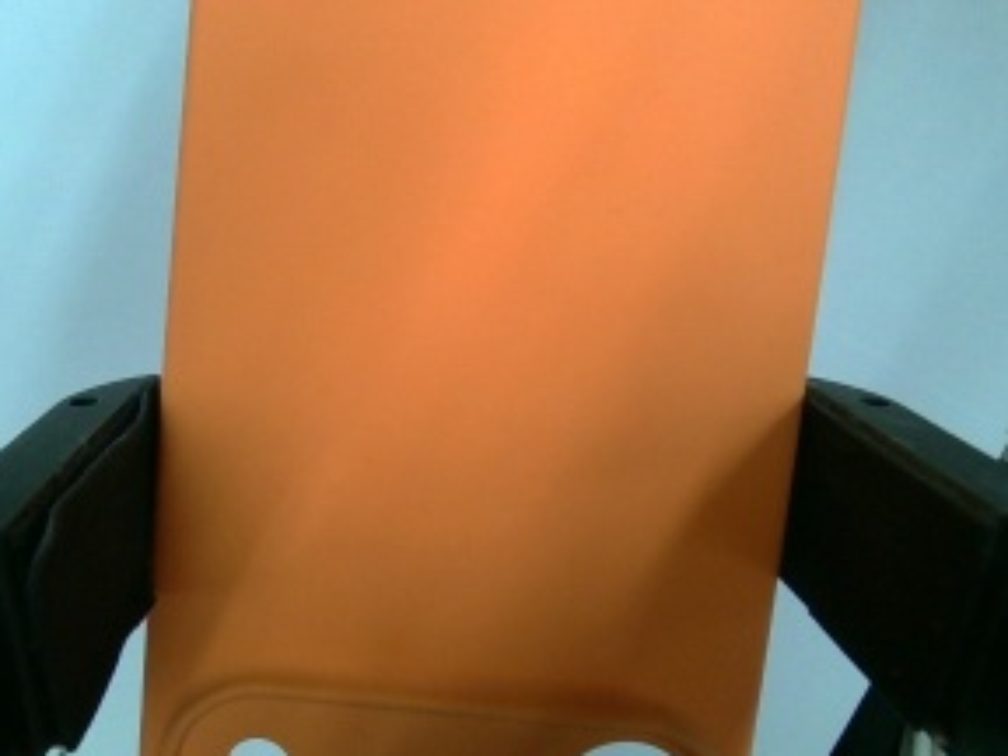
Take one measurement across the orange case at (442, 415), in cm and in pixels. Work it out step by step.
Actual size ≈ 6.9 cm
Opposite edges: (164, 398), (793, 438)
Size in the image = √((793 − 164)² + (438 − 398)²) = 630 px
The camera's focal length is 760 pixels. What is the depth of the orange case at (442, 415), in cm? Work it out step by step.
Depth = focal length × actual size / size in the image = 760 × 6.9 / 630 = 8.3 cm
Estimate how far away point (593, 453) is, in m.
0.084
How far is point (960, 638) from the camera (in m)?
0.063
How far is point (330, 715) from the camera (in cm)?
8.6
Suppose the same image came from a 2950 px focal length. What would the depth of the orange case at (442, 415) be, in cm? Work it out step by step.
Depth = focal length × actual size / size in the image = 2950 × 6.9 / 630 = 32.3 cm
